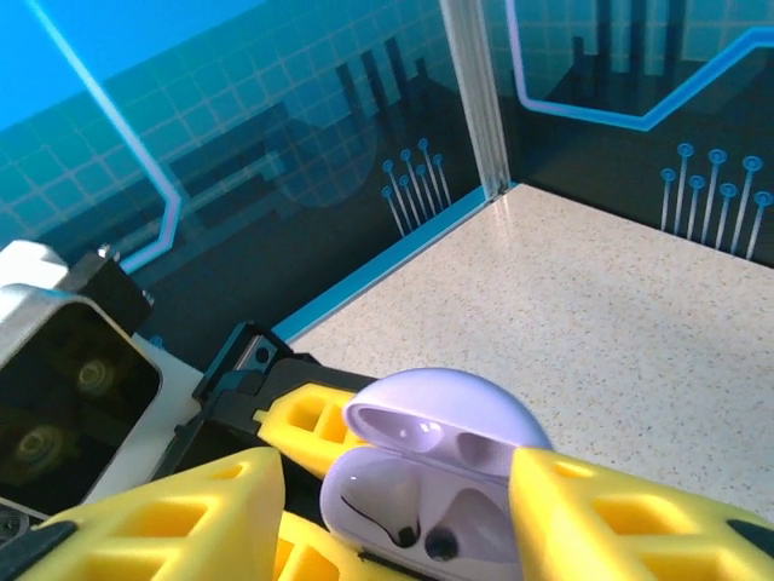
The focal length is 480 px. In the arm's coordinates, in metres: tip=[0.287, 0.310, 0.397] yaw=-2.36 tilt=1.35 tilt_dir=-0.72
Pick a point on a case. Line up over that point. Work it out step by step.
Case: pixel (423, 501)
Going straight down, the gripper lands at: (417, 508)
Gap right in the picture ≈ 0.001 m
Gap up in the picture ≈ 0.001 m
Picture right, in the arm's axes = (cos(yaw), sin(yaw)) = (cos(-2.36), sin(-2.36)) = (-0.710, -0.704)
Picture up, in the arm's axes = (-sin(yaw), cos(yaw)) = (0.704, -0.710)
Move = gap right · picture right + gap up · picture up = 0.001 · (-0.710, -0.704) + 0.001 · (0.704, -0.710) = (0.000, -0.001) m
Goal = tip + move = (0.287, 0.310) + (0.000, -0.001) = (0.287, 0.309) m
Length of the move = √(0.000² + (-0.001)²) = 0.001 m
Lined up already (within 0.02 m)? 0.001 < 0.02, so yes
